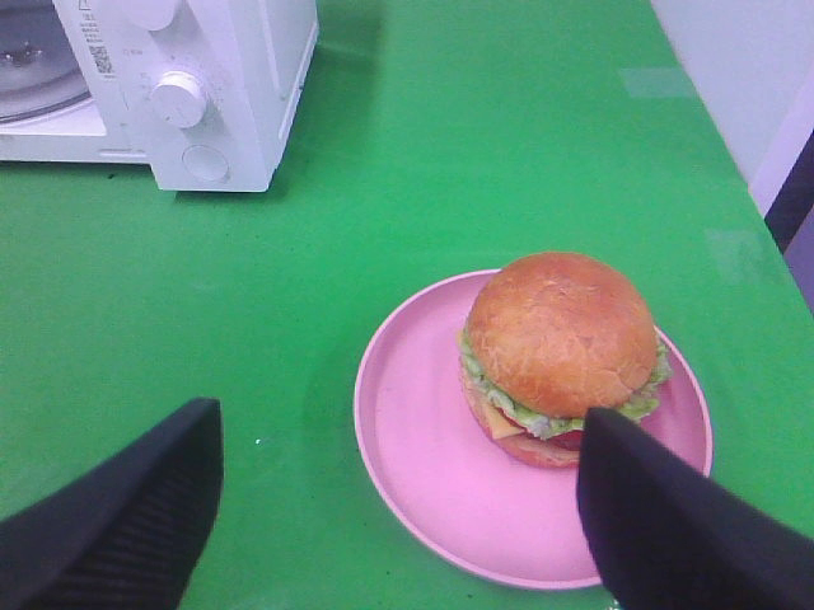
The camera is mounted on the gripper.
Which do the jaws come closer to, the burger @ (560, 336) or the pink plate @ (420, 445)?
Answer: The burger.
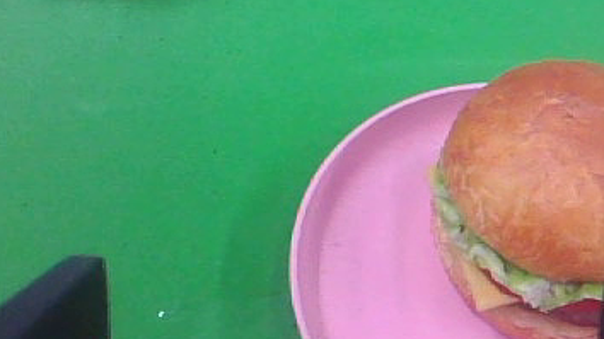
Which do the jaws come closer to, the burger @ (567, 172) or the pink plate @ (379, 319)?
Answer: The burger.
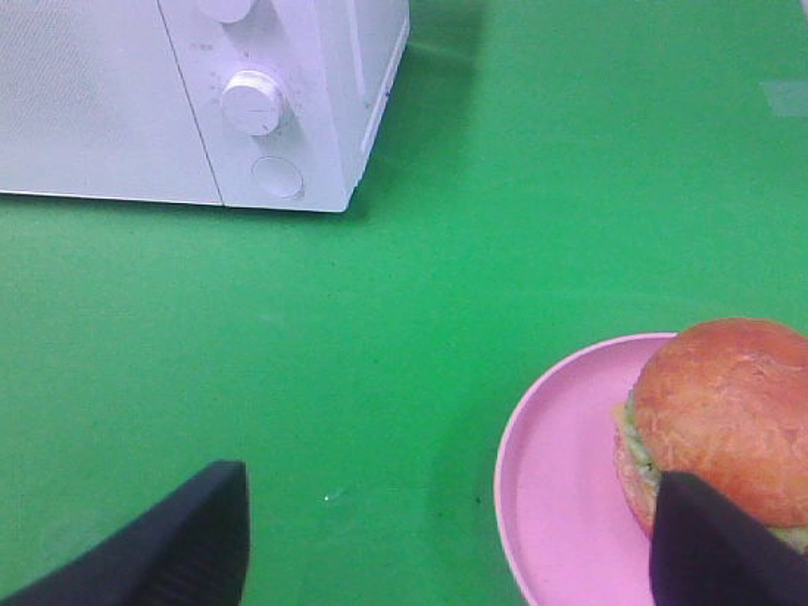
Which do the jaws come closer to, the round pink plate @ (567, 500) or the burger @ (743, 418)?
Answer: The burger.
